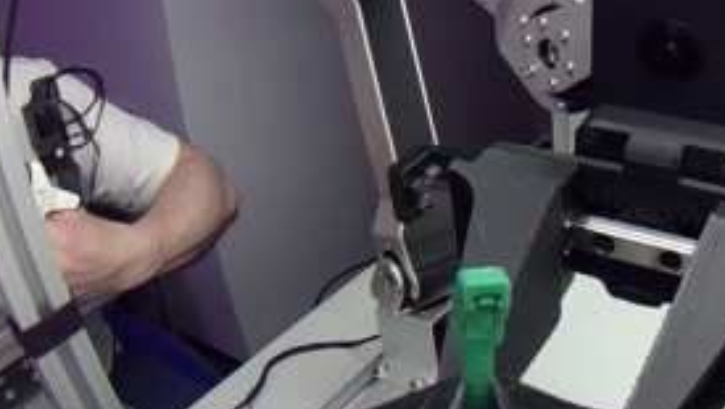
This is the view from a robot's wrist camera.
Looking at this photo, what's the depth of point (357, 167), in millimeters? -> 1913 millimeters
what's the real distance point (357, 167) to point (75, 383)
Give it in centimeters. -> 167.2 centimeters
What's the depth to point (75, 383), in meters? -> 0.257 meters
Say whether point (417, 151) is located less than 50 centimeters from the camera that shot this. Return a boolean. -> true
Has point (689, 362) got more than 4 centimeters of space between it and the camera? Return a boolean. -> true
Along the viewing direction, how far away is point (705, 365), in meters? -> 0.105 meters
